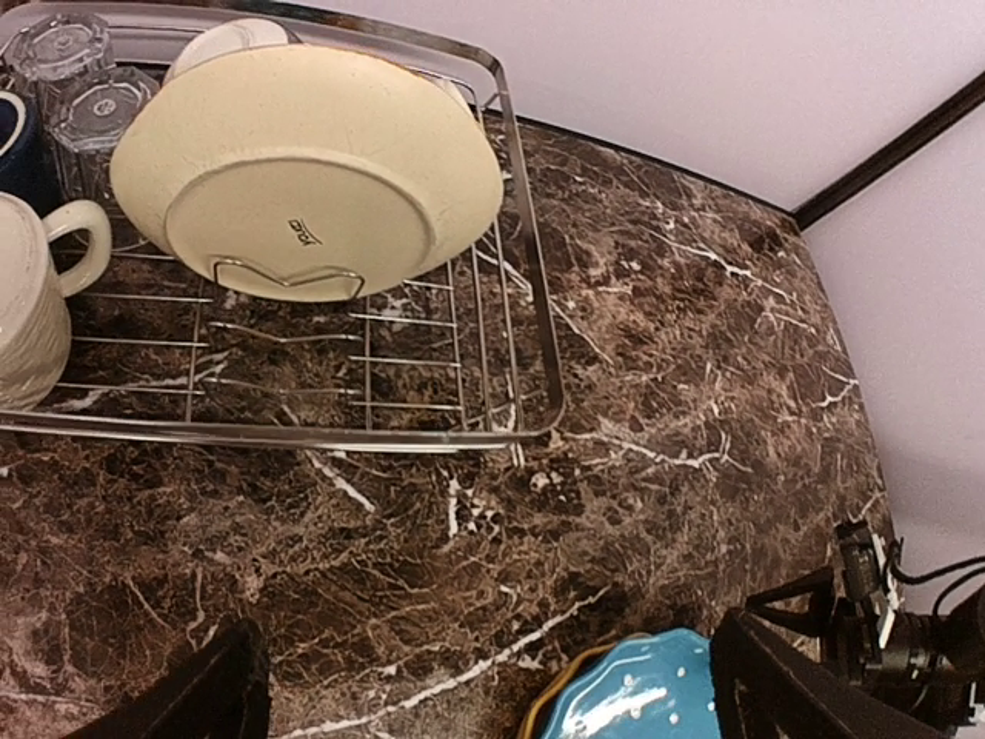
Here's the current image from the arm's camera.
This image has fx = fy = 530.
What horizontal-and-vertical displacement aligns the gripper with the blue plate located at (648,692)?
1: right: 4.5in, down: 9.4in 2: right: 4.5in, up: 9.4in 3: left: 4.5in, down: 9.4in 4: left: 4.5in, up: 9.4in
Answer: 1
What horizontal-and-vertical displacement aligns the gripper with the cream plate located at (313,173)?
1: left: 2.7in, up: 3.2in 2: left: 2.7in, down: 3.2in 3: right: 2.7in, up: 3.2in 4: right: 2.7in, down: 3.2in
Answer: 1
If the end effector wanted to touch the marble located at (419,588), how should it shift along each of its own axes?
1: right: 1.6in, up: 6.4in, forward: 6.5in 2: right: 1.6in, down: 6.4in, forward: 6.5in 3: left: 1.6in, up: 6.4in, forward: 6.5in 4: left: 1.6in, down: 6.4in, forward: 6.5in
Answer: 4
